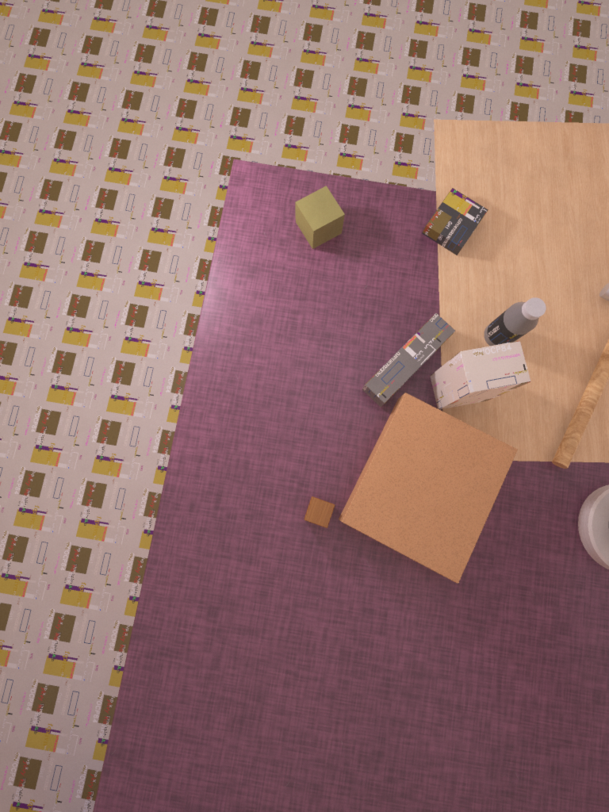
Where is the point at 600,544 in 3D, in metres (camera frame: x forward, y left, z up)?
(0.734, -0.465, -0.217)

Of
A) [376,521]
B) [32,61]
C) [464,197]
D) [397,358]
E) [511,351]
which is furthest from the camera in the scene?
[32,61]

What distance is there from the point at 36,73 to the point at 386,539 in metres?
2.105

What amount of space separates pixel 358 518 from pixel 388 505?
5.1 centimetres

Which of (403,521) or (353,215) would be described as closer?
(403,521)

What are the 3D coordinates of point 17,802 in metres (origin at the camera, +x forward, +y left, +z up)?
(1.356, 0.832, -1.150)

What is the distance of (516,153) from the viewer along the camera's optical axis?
0.882m

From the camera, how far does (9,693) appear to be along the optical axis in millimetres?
1403

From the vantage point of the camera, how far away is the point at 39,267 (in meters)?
1.622

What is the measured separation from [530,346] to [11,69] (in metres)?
2.103

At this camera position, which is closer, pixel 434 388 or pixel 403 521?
pixel 403 521

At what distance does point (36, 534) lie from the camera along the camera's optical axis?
4.849ft

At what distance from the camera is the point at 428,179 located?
5.546 feet

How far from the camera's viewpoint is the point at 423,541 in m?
0.710

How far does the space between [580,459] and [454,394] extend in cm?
27.5

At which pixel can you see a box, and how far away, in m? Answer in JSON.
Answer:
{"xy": [454, 221], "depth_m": 0.826}

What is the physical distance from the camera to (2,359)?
5.145ft

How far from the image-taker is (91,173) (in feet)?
5.519
